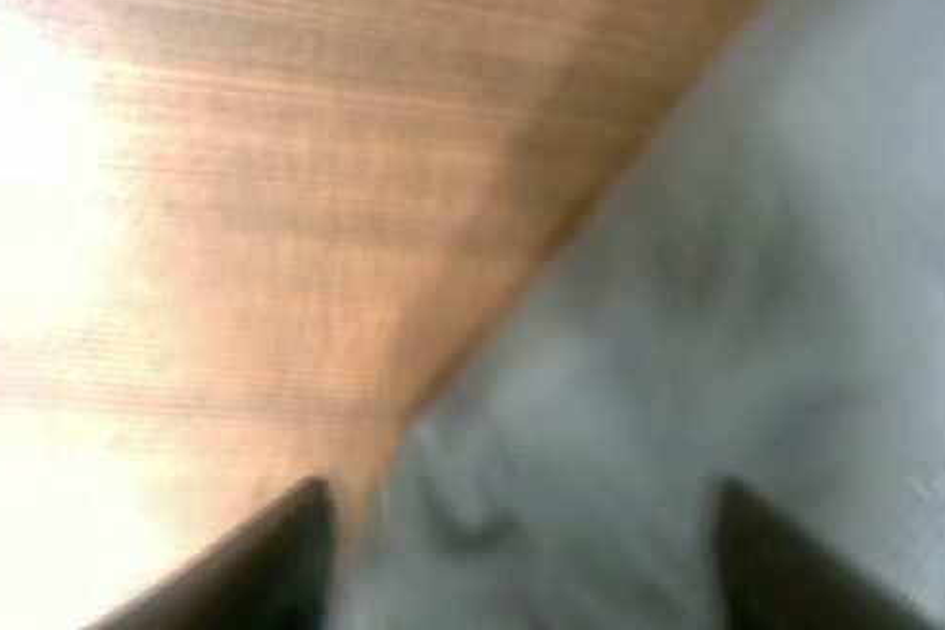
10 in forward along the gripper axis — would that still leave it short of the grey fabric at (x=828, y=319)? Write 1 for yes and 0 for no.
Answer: 0
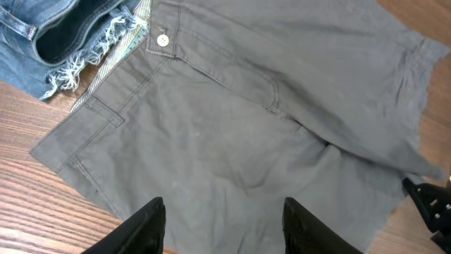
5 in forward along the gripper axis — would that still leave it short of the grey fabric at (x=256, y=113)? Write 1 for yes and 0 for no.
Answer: 1
